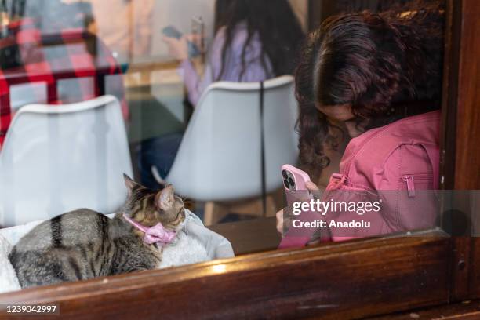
**Can u tell how long the pink smartphone near (x=292, y=197) is
In feet, please.**
I'd guess 0.6 ft.

**Can I get the width of the tabby cat? In feet, please.**
Close to 0.4 ft.

**How much distance lies between the tabby cat near (x=96, y=241) and the pink smartphone near (x=292, y=197), point to point? In feet, please.**
The distance is about 1.4 ft.

**How far from the camera would you say the tabby cat is? In feet, please.**
It's roughly 6.0 ft from the lens.

